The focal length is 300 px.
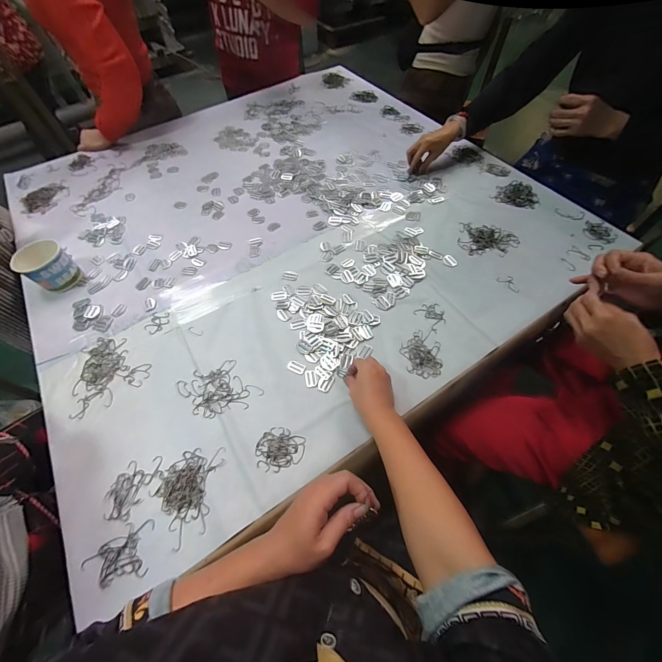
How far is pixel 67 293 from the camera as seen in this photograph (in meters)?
0.677

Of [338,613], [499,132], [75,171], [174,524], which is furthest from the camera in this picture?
[499,132]

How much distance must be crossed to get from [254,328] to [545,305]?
580 mm

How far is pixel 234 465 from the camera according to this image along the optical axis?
1.555 ft

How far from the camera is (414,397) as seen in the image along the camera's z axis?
1.691 ft

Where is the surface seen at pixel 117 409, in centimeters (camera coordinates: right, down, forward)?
(-37.9, 14.0, 53.4)

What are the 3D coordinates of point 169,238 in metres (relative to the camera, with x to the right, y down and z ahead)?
(-0.407, -0.231, 0.767)

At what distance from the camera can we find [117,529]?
43.5cm

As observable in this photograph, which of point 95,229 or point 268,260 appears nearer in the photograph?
point 268,260

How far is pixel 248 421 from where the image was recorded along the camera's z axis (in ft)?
1.675

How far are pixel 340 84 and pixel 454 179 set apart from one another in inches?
27.89

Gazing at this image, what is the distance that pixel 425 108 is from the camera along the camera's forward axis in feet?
4.221

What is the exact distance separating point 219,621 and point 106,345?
55.9cm

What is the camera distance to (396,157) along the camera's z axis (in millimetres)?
910

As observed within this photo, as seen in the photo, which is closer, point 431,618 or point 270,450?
point 431,618

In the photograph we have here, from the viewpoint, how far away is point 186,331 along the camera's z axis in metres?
0.614

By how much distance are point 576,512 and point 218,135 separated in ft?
4.529

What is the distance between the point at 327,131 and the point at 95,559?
1187mm

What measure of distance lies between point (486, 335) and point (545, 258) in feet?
0.875

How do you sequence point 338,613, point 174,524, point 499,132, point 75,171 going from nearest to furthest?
point 338,613
point 174,524
point 75,171
point 499,132

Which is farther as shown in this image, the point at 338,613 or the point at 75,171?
the point at 75,171

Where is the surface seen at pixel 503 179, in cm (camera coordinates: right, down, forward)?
(46.6, -41.0, 82.9)

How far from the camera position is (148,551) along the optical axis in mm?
422
